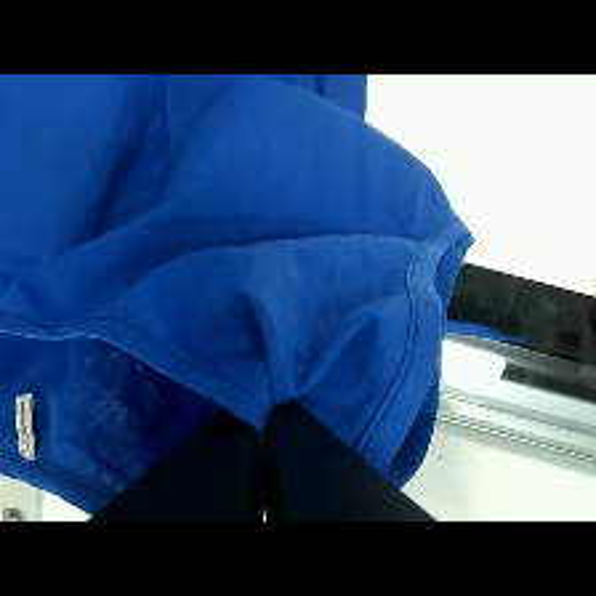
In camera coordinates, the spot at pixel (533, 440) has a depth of 0.37 meters.
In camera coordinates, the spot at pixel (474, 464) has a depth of 0.39 meters.
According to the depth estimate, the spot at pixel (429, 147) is 0.30 meters from the camera.
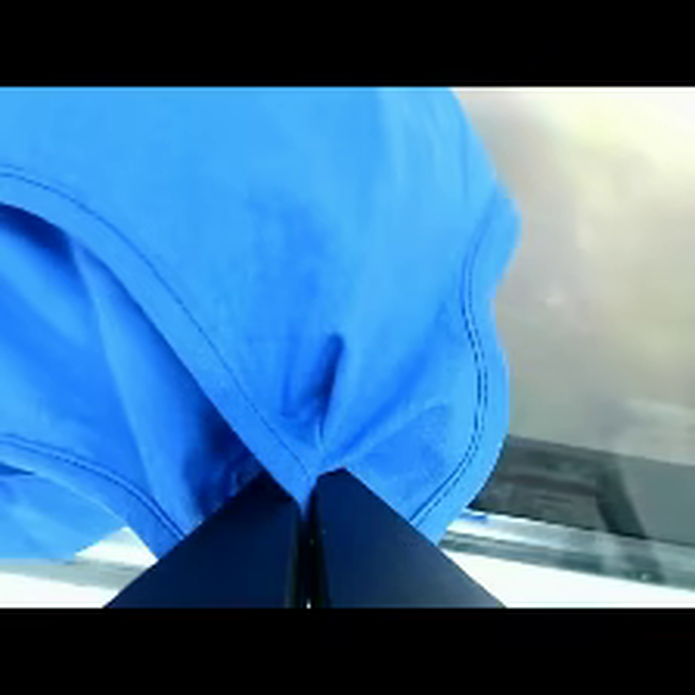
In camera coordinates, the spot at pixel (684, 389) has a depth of 0.32 meters.
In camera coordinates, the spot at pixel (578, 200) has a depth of 0.30 meters.
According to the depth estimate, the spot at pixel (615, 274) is 0.30 meters from the camera.
